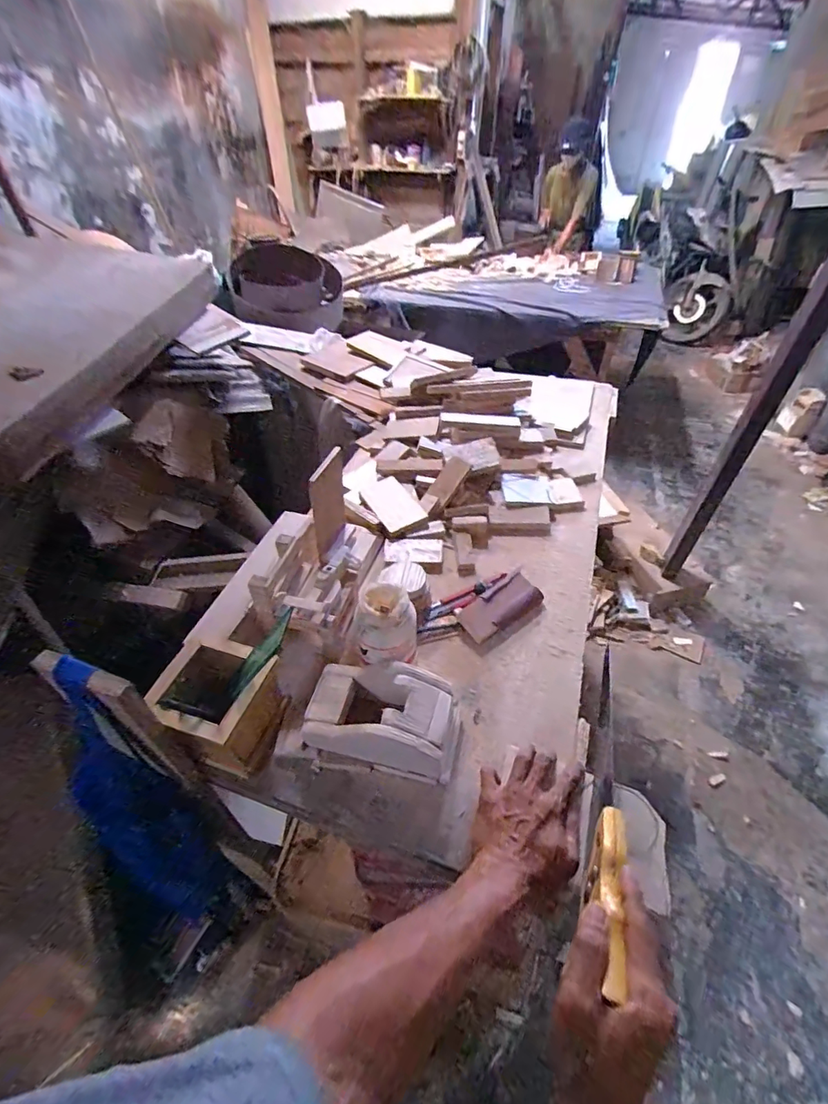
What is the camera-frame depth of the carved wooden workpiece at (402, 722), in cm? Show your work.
Edge pixels: (311, 695), (459, 734)
Physical span across the line of sight ≈ 18.3 cm
Apparent span = √((459 − 311)² + (734 − 695)²) = 153 px
Focal length ≈ 470 px
Depth = focal length × physical span ÷ apparent span = 470 × 18.3 ÷ 153 = 56.2 cm
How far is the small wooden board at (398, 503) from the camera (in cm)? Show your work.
Edge pixels: (378, 479), (411, 531)
Physical span across the line of sight ≈ 11.5 cm
Apparent span = √((411 − 378)² + (531 − 479)²) = 62 px
Depth = focal length × physical span ÷ apparent span = 470 × 11.5 ÷ 62 = 87.2 cm
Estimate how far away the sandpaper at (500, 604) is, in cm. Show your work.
Edge pixels: (465, 633), (533, 585)
Physical span across the line of sight ≈ 12.7 cm
Apparent span = √((533 − 465)² + (633 − 585)²) = 83 px
Depth = focal length × physical span ÷ apparent span = 470 × 12.7 ÷ 83 = 71.9 cm
